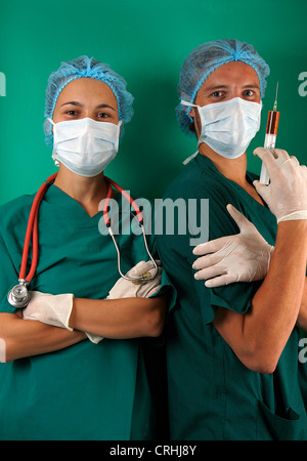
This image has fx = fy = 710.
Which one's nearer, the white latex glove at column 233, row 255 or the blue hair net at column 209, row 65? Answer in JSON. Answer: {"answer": "white latex glove"}
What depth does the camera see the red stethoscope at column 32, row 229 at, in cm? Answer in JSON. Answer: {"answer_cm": 147.1}
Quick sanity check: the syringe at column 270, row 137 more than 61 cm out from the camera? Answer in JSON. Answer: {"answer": true}
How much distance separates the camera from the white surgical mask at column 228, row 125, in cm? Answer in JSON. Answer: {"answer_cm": 144.1}
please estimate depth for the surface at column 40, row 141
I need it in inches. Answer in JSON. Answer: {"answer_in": 66.8}
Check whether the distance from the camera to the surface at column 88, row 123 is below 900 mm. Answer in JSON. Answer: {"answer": false}
